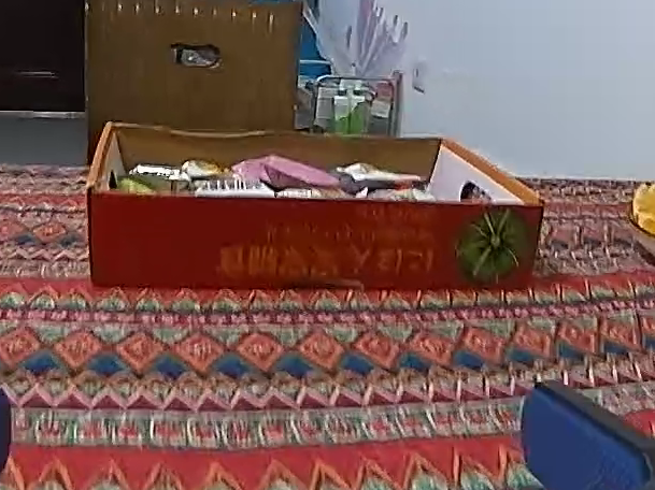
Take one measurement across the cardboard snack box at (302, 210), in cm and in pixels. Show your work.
Real size ≈ 31.7 cm
Edge pixels: (88, 204), (541, 217)
Size in the image = √((541 − 88)² + (217 − 204)²) = 453 px
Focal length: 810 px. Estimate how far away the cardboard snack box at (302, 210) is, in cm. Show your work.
Depth = focal length × real size / size in the image = 810 × 31.7 / 453 = 56.7 cm
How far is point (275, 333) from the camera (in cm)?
48.7
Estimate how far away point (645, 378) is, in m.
0.444
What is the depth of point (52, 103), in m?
4.796
